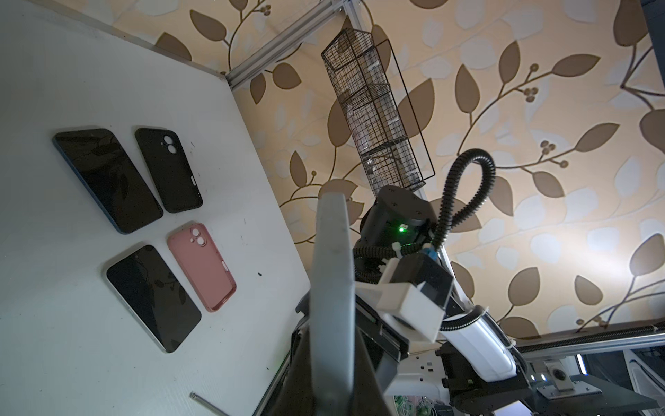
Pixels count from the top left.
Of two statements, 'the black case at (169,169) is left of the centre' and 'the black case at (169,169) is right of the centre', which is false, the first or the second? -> the second
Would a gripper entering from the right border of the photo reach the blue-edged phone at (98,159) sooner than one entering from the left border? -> no
